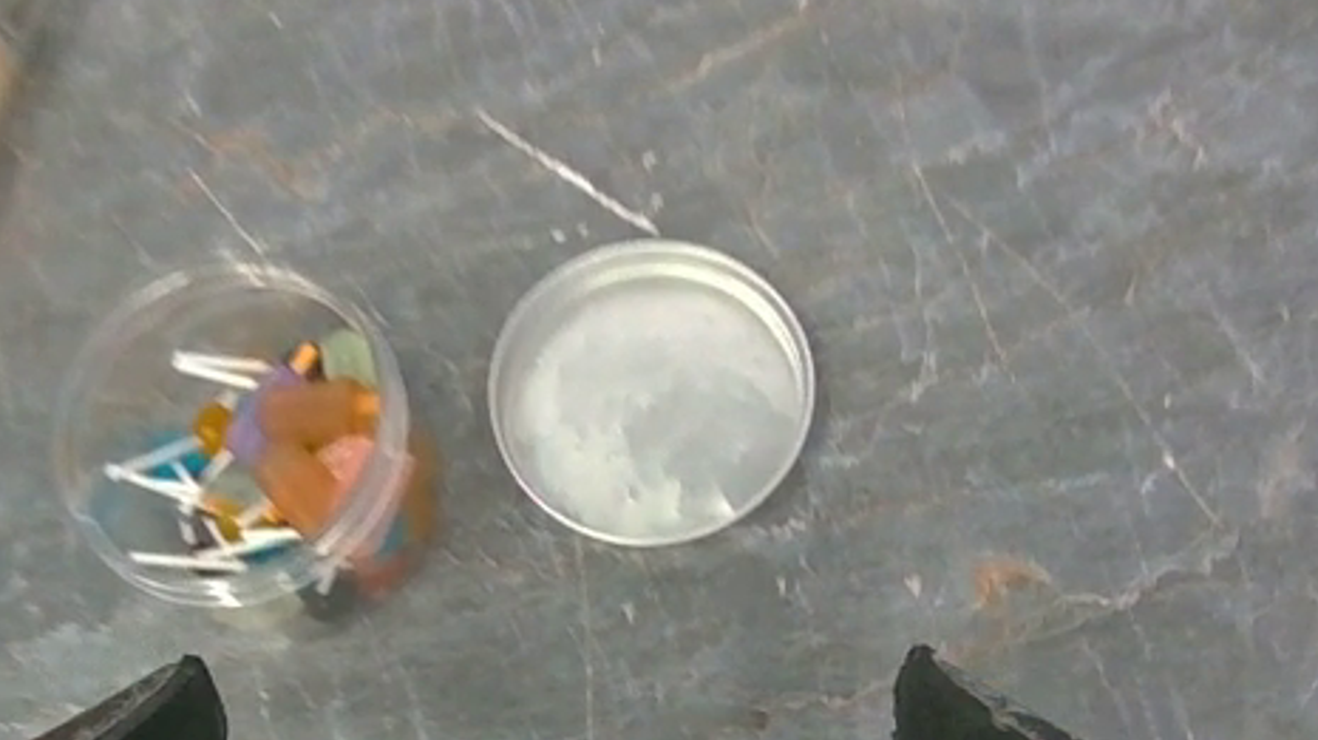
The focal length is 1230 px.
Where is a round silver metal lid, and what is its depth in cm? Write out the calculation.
Pixel: (650, 367)
Edge pixels: (491, 394), (814, 394)
Span in the image = 814 − 491 = 323 px
Physical span ≈ 8.7 cm
Distance from the camera = focal length × physical span / span in the image = 1230 × 8.7 / 323 = 33.1 cm
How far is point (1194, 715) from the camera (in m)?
0.293
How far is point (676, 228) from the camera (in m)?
0.346
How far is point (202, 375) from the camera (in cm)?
34.4
